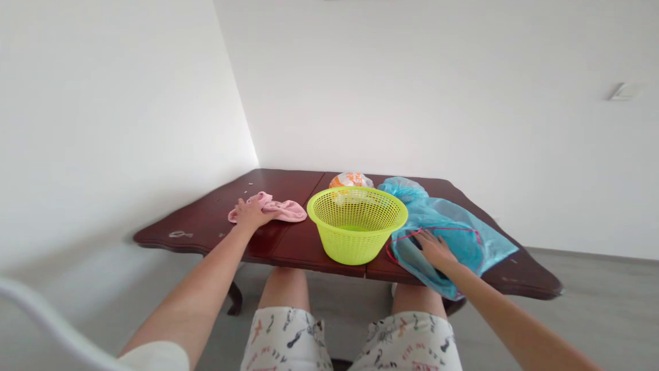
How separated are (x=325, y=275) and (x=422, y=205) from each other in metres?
1.025

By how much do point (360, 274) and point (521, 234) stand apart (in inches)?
57.51

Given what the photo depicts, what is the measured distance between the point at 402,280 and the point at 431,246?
0.159 m

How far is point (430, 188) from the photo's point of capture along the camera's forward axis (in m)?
1.059

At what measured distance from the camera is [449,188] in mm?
1050

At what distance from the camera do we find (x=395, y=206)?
0.478 meters

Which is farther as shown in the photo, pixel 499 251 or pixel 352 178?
pixel 352 178

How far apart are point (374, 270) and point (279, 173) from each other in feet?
3.312

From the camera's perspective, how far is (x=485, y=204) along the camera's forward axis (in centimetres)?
124.5

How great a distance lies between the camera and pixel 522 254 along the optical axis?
1.831ft

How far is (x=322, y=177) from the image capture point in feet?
4.008

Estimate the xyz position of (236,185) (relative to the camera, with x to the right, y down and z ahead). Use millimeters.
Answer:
(-555, 0, 1089)

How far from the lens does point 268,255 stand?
1.989 ft

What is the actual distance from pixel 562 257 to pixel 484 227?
1359 millimetres

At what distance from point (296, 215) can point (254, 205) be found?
6.52 inches

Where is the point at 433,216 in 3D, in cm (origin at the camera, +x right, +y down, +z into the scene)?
(34.7, 13.9, 57.9)

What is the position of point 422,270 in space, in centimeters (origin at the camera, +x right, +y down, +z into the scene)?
(25.7, 31.2, 48.4)

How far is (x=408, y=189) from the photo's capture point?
2.542 feet

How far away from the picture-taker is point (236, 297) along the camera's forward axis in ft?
3.291
